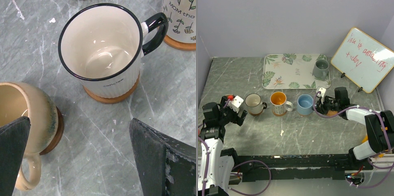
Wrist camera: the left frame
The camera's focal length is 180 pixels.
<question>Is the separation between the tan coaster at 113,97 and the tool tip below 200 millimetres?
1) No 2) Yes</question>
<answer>2)</answer>
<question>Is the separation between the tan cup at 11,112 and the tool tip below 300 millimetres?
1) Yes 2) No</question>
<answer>1)</answer>
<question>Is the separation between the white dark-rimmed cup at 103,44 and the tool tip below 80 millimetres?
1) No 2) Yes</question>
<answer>1)</answer>
